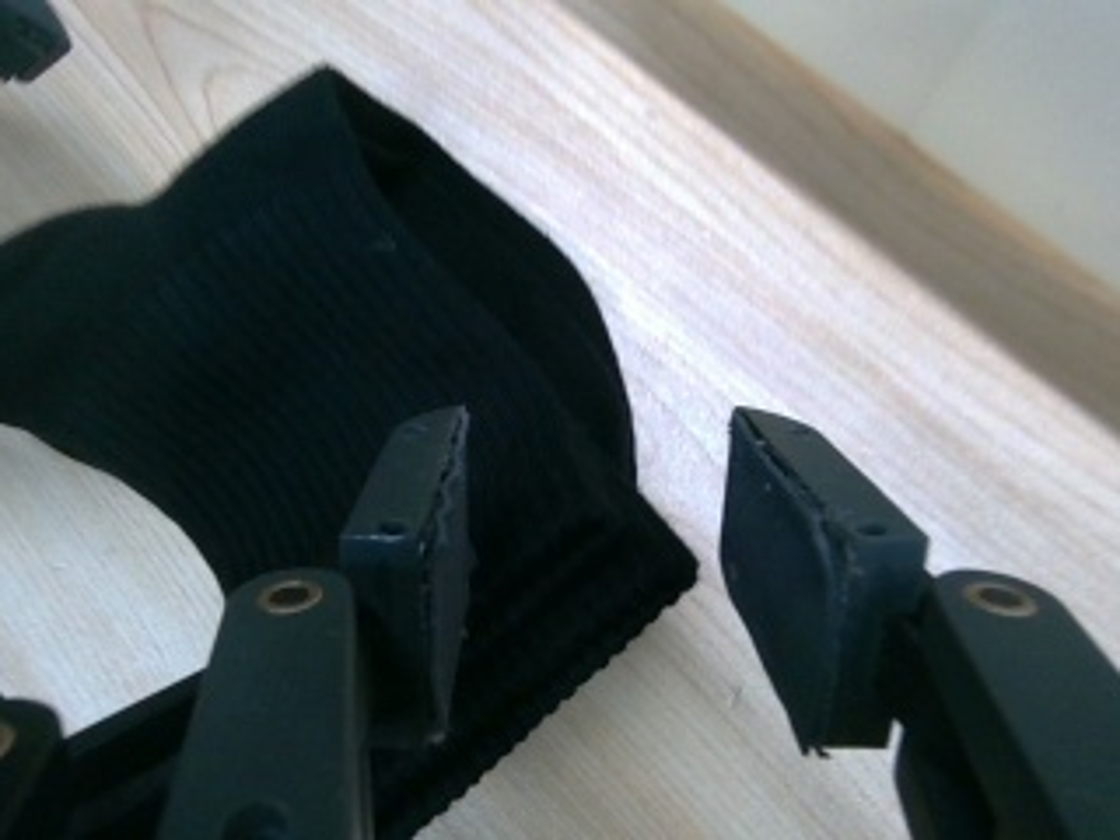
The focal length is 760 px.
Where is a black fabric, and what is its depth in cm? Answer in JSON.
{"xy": [211, 330], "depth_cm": 13.7}
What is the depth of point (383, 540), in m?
0.071
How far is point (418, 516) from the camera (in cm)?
7.4
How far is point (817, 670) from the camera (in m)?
0.077
